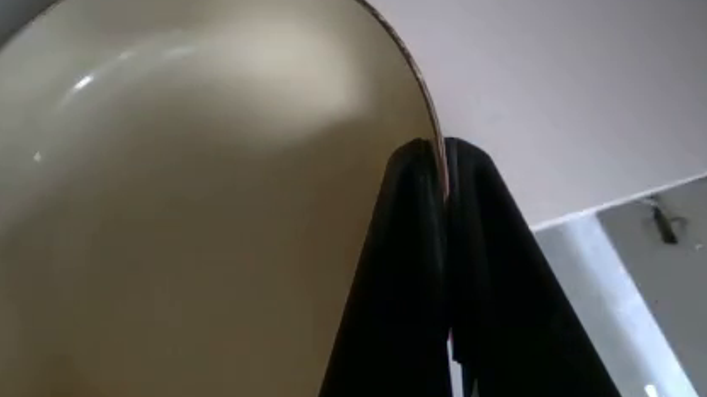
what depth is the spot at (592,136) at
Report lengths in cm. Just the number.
16.7
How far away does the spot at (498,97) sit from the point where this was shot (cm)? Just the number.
17.1
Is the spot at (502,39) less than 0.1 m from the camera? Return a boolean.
false
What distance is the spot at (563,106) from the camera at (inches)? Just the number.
6.6
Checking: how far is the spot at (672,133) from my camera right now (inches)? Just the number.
6.4
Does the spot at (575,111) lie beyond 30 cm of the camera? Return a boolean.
false
